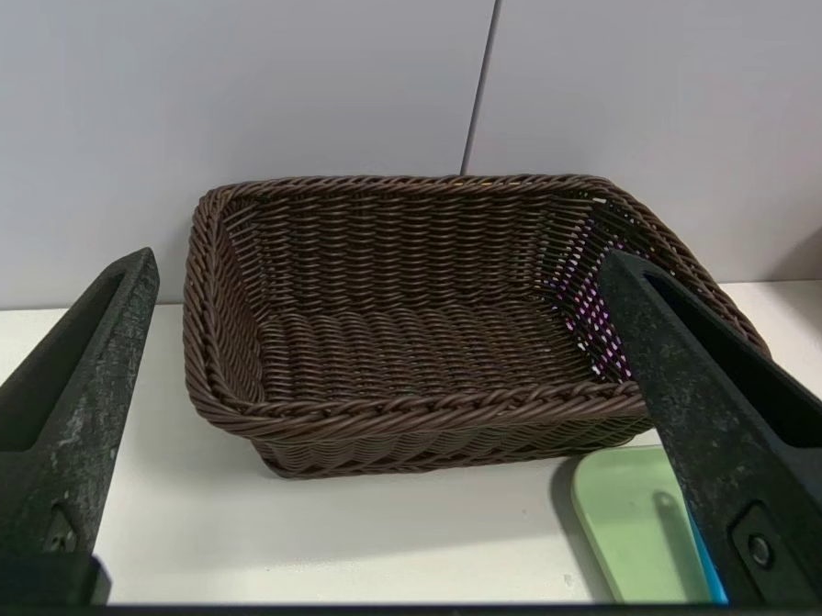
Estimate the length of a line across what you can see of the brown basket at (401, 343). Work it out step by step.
Physical size ~ 18.8 cm
Edge pixels: (466, 178), (480, 463)
Apparent size = sqrt((480 - 466)**2 + (463 - 178)**2) = 285 px
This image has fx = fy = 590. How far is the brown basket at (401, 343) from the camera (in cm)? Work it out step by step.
Distance from the camera = focal length * physical size / apparent size = 590 * 18.8 / 285 = 38.9 cm
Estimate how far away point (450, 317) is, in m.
0.446
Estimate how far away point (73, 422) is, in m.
0.077
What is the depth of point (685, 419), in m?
0.091
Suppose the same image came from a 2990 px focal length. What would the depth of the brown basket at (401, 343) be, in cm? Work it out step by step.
Distance from the camera = focal length * physical size / apparent size = 2990 * 18.8 / 285 = 197.2 cm
